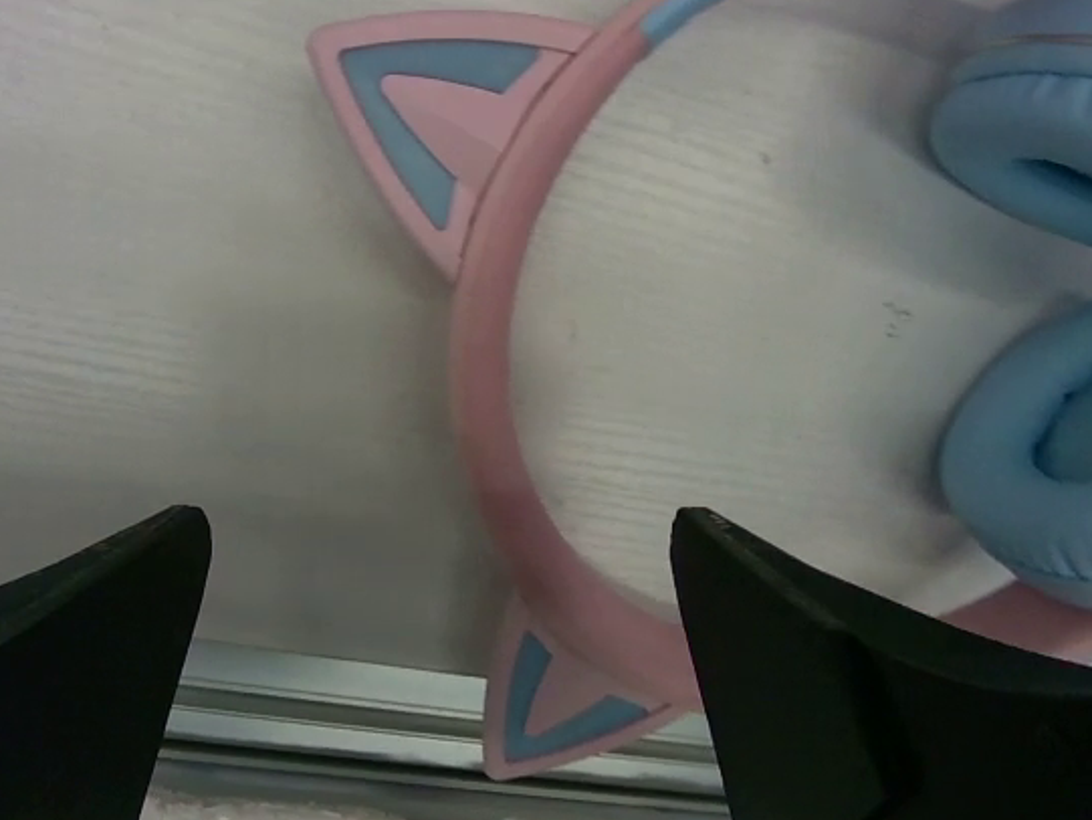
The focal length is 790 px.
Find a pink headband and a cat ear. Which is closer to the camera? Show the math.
Pink headband: at (594, 673), depth ≈ 18.6 cm
Cat ear: at (432, 91), depth ≈ 14.5 cm
Comparison: 14.5 < 18.6
Closer to the camera: cat ear
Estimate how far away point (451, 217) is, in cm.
15.0
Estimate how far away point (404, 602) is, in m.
0.202
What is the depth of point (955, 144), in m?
0.173
